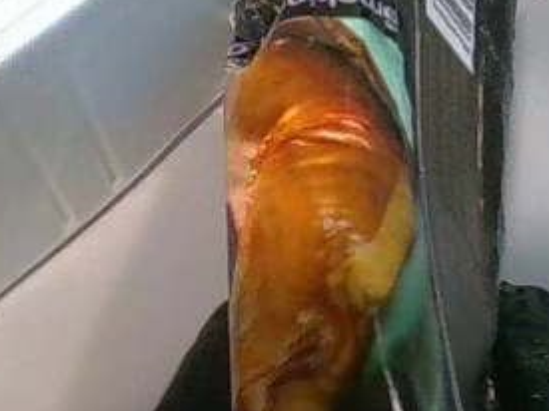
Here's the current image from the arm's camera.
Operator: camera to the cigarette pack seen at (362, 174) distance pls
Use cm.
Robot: approx. 6.5 centimeters
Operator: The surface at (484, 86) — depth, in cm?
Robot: approx. 9.6 centimeters
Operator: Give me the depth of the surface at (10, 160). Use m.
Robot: approx. 0.115 meters
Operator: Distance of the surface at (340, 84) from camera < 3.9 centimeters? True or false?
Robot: false
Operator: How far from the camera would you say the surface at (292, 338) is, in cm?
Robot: approx. 6.1 centimeters
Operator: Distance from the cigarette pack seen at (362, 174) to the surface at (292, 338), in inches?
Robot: approx. 0.6 inches
